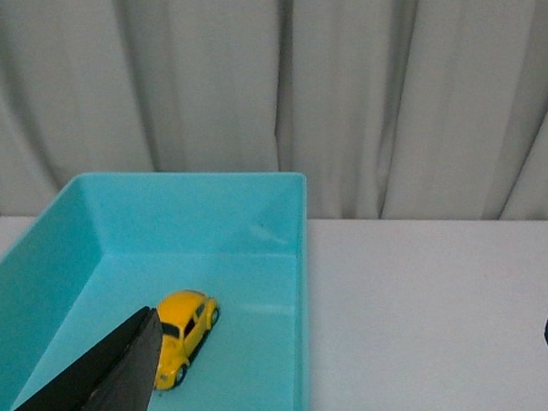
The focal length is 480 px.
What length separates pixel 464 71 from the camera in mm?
475

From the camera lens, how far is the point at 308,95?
0.499m

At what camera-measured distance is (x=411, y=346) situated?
0.423 m

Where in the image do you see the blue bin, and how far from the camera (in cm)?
(281, 277), 50.9 cm

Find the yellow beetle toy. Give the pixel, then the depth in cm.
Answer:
(185, 335), 38.2 cm

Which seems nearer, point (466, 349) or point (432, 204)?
point (466, 349)

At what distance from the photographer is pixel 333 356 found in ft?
1.359

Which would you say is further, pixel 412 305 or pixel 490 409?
pixel 412 305

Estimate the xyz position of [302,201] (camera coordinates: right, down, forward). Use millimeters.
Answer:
(29, -4, 483)

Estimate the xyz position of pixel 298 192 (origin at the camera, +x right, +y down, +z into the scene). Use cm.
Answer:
(2.6, -1.3, 49.8)

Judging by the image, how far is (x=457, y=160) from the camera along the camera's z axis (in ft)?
1.752

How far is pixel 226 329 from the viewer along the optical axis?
0.443 meters

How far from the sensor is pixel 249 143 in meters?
0.530

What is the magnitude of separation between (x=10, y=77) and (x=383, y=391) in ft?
1.584

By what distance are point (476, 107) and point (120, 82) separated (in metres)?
0.370

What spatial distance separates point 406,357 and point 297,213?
184mm

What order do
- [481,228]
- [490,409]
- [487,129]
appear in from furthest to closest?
1. [481,228]
2. [487,129]
3. [490,409]

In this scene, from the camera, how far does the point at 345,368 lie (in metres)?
0.403

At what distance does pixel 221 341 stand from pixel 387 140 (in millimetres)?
278
